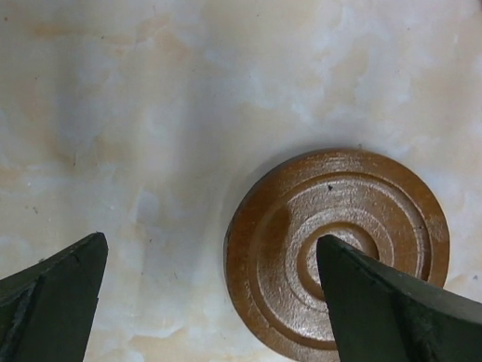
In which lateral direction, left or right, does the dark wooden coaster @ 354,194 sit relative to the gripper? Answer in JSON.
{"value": "right"}
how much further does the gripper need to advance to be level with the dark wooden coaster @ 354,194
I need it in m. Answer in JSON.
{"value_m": 0.031}
